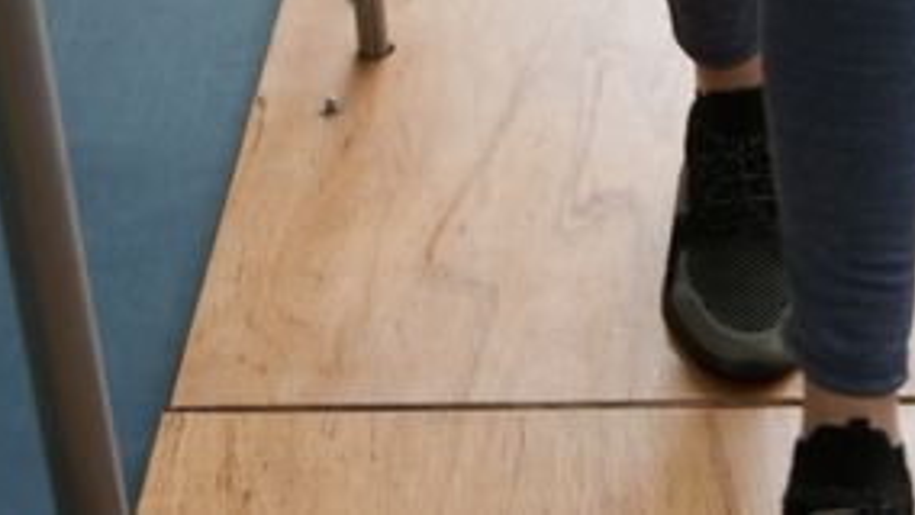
| estimated width of the black sneaker at (726, 246) | 0.08 m |
